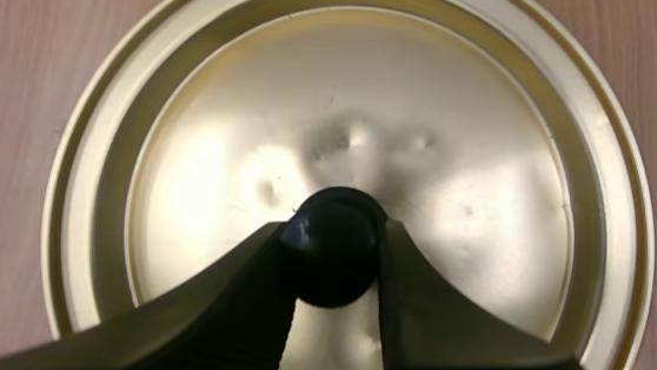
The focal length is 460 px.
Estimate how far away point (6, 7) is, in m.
0.263
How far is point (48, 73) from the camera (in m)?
0.250
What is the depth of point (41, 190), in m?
0.239
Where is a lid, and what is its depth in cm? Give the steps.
Position in the image: (375, 65)
Edge pixels: (72, 118), (645, 185)
Span in pixels = √((645 - 72)² + (185 - 118)²) = 577 px
Physical span ≈ 18.0 cm
Distance from the camera = focal length · physical span / span in pixels = 460 · 18.0 / 577 = 14.4 cm
